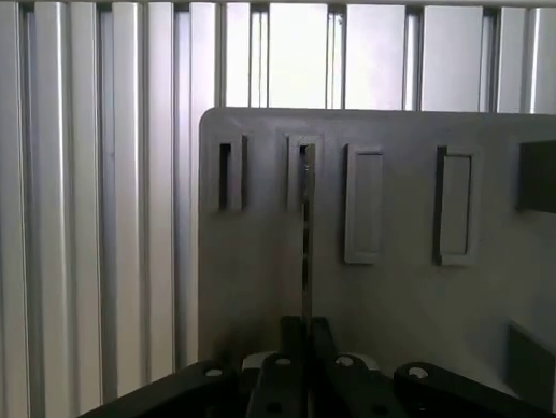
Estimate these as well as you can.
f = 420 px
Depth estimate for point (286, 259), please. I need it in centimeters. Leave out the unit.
21.6

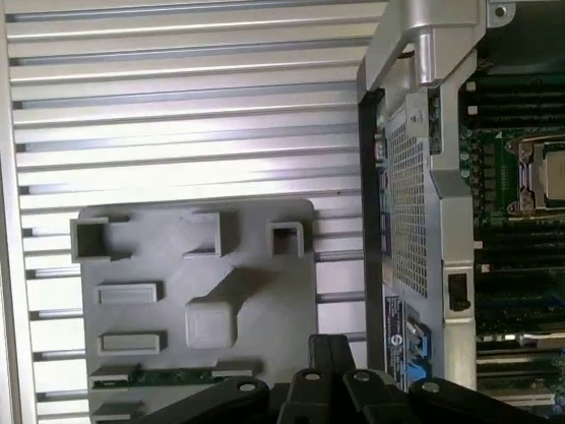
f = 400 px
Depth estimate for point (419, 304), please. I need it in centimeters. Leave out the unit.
24.6

